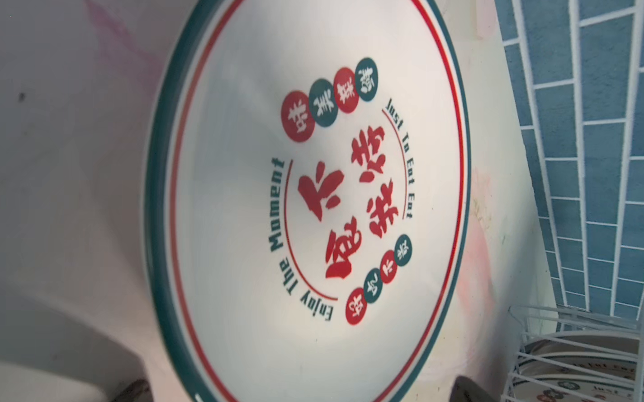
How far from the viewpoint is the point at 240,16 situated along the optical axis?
9.9cm

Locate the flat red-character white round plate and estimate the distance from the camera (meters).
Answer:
(308, 182), 0.137 meters

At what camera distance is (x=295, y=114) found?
5.09 inches

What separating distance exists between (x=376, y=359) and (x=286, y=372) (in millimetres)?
57

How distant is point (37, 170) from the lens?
0.234 feet

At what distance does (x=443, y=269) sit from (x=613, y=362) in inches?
9.49

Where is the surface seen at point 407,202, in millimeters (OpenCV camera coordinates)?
(52, 2, 195)

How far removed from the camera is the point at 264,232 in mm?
121

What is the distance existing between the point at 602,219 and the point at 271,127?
599 mm

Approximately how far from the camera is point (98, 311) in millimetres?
81

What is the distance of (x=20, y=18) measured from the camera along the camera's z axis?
0.226ft

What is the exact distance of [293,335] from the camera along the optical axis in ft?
0.439

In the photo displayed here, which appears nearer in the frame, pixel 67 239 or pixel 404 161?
pixel 67 239

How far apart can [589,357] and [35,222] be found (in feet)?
1.441

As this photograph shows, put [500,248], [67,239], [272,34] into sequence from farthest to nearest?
1. [500,248]
2. [272,34]
3. [67,239]

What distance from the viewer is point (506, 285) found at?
398mm

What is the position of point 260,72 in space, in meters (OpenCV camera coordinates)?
(-0.023, -0.044, 0.113)

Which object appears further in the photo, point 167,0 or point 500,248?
point 500,248
